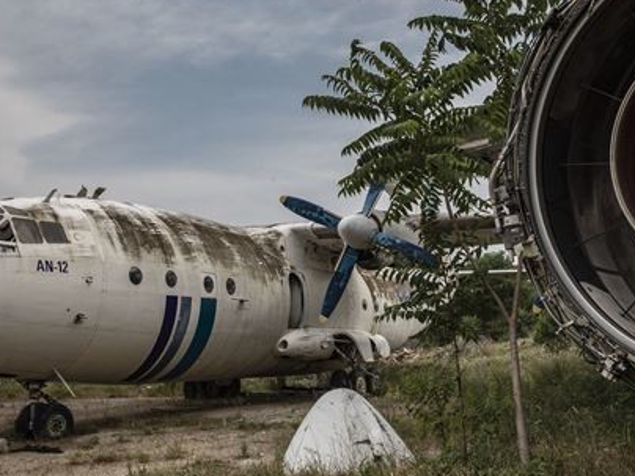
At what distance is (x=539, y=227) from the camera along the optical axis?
5499mm

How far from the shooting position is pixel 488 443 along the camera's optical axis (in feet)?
21.2

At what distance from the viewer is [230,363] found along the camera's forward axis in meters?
15.6

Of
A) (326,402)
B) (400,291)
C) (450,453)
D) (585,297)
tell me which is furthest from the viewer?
(400,291)

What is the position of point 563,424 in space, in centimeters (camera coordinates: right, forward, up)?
(253, 777, -192)

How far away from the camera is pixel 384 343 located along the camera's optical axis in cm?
1804

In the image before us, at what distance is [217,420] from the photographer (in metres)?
14.3

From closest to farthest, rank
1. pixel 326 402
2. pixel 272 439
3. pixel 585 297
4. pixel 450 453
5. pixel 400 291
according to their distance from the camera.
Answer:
pixel 585 297
pixel 450 453
pixel 326 402
pixel 272 439
pixel 400 291

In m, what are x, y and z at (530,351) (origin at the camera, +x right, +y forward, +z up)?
(7.13, 25.35, -3.78)

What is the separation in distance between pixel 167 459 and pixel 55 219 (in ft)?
16.2

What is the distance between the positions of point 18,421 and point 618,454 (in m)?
9.73

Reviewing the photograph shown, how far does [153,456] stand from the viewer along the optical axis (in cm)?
997

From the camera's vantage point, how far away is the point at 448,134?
727 cm

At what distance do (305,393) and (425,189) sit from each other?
45.9 feet

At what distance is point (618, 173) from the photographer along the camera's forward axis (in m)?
5.18

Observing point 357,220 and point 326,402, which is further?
point 357,220

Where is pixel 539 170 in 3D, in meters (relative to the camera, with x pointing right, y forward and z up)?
(1.65, 5.60, 0.50)

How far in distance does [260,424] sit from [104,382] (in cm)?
296

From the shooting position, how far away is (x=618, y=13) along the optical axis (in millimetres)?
5541

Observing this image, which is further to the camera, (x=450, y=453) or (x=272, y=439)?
(x=272, y=439)

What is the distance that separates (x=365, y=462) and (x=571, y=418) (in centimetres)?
257

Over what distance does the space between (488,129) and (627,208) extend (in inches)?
89.2

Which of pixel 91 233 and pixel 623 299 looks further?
pixel 91 233
